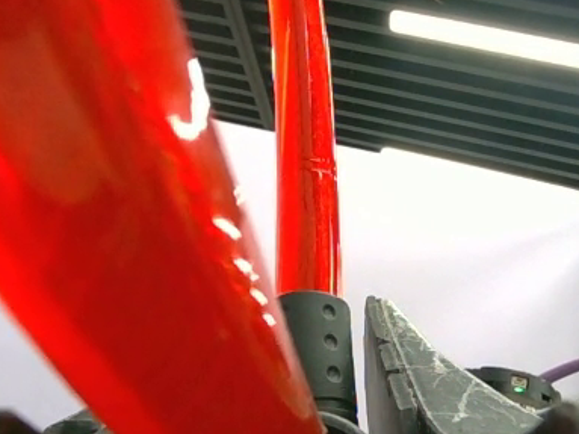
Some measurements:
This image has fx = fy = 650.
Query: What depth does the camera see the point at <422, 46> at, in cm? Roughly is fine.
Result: Estimated at 260 centimetres.
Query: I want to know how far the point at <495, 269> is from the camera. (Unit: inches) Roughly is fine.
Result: Somewhere near 35 inches.
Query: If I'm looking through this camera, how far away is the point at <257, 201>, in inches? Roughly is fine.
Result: I'd estimate 38 inches.
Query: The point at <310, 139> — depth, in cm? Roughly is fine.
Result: That's 13 centimetres.
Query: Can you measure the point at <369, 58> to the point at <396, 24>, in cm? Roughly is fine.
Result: Straight line: 28 centimetres.
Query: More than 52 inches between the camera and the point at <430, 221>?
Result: no
